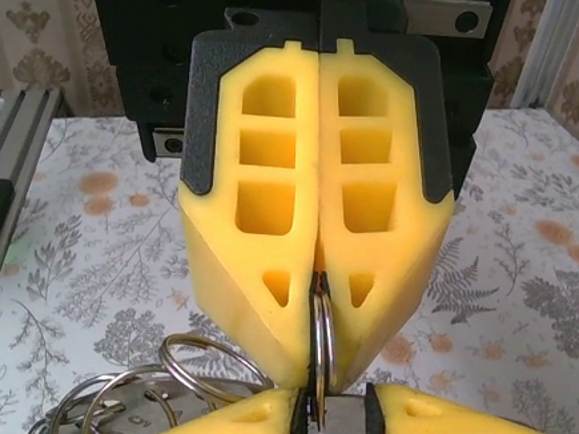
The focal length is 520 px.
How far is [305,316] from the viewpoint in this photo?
88 millimetres

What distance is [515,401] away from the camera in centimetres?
38.7

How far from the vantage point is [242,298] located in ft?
0.294

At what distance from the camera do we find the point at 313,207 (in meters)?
0.093

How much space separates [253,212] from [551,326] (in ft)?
1.423

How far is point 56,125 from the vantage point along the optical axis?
0.657 metres

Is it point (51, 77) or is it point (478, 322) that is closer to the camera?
point (478, 322)

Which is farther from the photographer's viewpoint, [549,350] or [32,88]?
[32,88]

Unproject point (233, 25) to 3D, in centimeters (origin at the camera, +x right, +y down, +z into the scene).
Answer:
(-1.2, -4.2, 11.6)

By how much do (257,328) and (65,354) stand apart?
0.364 m

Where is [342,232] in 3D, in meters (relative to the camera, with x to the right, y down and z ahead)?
(0.010, 0.003, 0.092)

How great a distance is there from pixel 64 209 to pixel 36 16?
28.9 centimetres

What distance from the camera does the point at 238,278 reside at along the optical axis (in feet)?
0.293

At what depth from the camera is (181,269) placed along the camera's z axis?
480 millimetres

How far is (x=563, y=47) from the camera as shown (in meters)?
0.774

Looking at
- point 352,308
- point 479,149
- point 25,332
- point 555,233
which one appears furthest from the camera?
point 479,149
